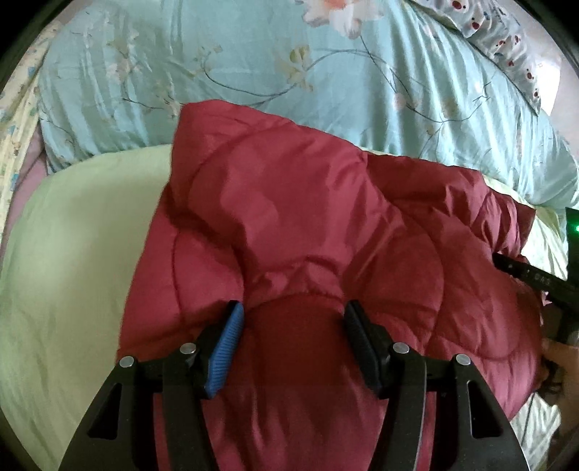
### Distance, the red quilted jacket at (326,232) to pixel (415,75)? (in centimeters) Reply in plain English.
My estimate is 20.8 cm.

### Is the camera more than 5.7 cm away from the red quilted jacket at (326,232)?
Yes.

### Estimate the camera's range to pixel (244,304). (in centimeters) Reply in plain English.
11.4 cm, roughly.

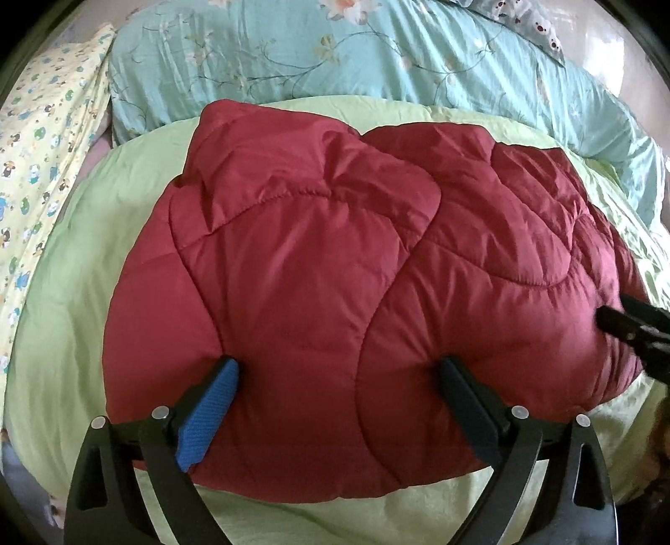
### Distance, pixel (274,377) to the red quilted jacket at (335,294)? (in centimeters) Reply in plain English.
My estimate is 4.5 cm.

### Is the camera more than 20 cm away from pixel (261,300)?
No.

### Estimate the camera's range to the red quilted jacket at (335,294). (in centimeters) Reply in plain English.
11.6 cm, roughly.

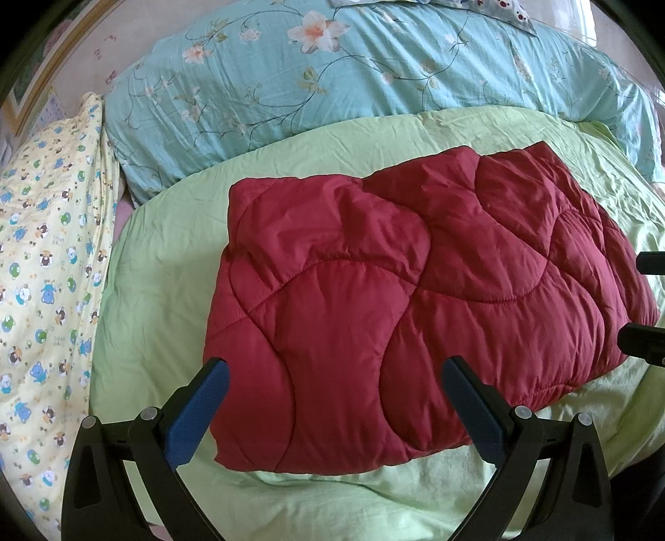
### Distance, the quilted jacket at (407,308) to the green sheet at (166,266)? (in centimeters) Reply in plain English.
My estimate is 43.2 cm.

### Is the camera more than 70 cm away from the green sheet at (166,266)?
No.

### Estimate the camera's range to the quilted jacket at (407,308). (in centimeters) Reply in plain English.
18.6 cm, roughly.

